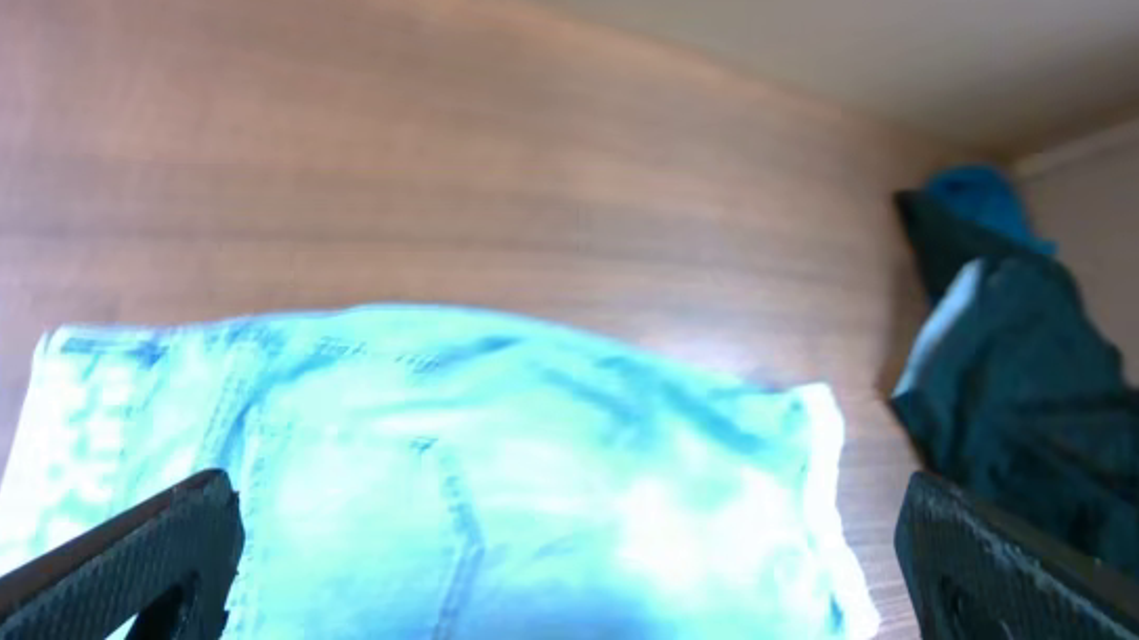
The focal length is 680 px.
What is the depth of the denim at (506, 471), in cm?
43.5
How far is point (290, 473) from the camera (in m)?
0.342
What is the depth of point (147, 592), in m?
0.076
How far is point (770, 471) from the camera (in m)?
0.528
